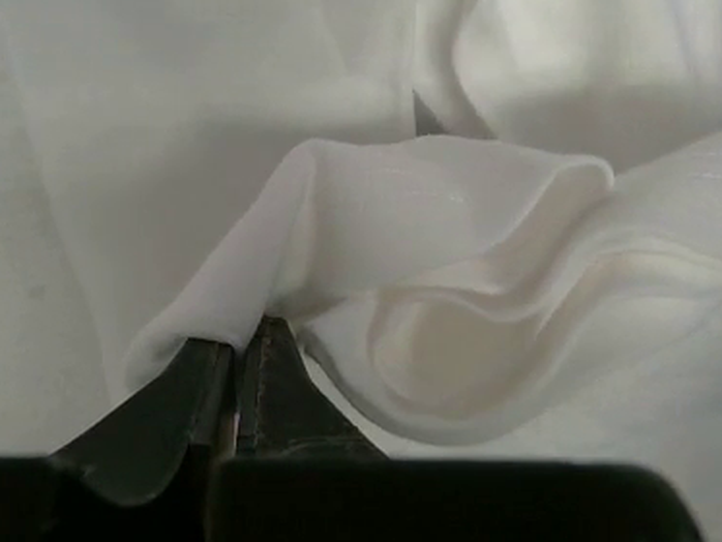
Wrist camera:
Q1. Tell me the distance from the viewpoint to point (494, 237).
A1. About 6.2in

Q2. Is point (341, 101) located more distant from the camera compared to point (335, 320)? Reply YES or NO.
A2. YES

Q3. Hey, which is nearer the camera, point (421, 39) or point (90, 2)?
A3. Point (90, 2)

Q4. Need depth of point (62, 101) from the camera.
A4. About 7.3in

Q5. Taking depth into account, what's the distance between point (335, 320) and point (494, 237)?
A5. About 1.4in

